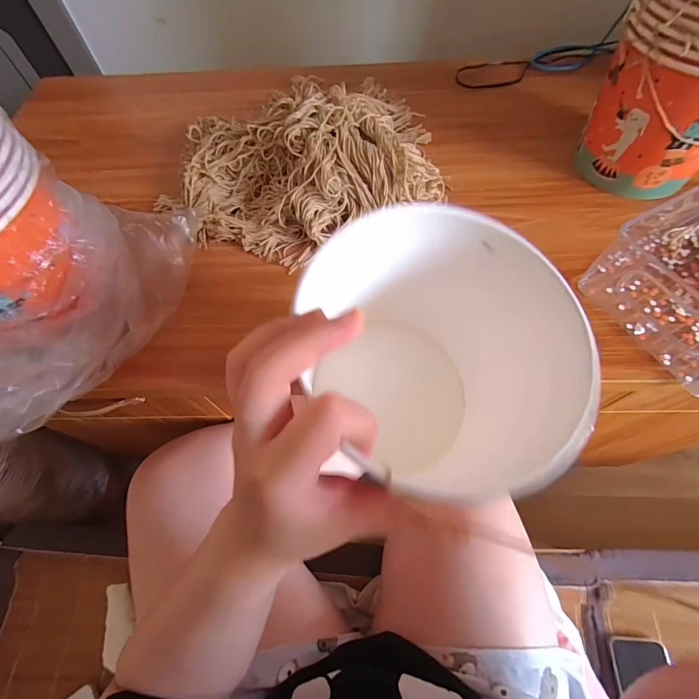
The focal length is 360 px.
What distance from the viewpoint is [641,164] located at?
1.279 ft

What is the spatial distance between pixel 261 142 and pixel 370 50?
555 mm

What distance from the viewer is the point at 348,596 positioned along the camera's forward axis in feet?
1.693

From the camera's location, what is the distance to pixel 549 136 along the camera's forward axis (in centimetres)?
49.1

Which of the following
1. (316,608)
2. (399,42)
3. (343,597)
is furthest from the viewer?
(399,42)

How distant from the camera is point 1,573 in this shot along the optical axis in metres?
0.523

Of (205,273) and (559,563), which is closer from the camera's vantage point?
(205,273)

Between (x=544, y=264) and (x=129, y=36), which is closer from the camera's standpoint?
(x=544, y=264)

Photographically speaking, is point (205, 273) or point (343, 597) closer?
point (205, 273)

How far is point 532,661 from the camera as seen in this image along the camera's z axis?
0.378 metres

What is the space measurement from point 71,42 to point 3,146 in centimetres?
76.8

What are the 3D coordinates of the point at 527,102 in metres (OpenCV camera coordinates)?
(0.259, -0.358, 0.524)

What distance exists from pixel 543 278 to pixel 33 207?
1.196ft

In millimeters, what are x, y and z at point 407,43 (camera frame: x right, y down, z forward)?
(121, -632, 746)

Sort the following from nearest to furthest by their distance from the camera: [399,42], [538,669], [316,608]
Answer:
1. [538,669]
2. [316,608]
3. [399,42]

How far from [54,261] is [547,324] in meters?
0.380

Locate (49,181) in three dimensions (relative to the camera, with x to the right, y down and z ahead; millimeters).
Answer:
(-246, -137, 296)

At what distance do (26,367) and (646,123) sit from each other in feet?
2.037

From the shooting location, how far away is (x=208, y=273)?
427 mm

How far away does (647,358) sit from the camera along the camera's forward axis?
13.02 inches

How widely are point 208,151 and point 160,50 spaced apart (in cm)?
60.1

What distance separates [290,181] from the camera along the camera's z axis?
394 mm

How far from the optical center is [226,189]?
1.431 feet
